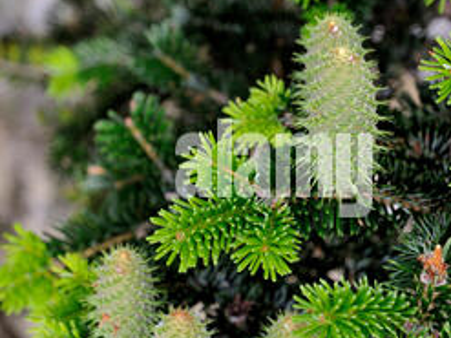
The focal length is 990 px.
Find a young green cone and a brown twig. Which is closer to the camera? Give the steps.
Young green cone: at (123, 302), depth ≈ 53.8 cm
Brown twig: at (117, 240), depth ≈ 64.0 cm
Compare the depths: 53.8 < 64.0
Closer to the camera: young green cone
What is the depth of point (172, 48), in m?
0.714
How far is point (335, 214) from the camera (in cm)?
54.8
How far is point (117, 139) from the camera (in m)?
0.668
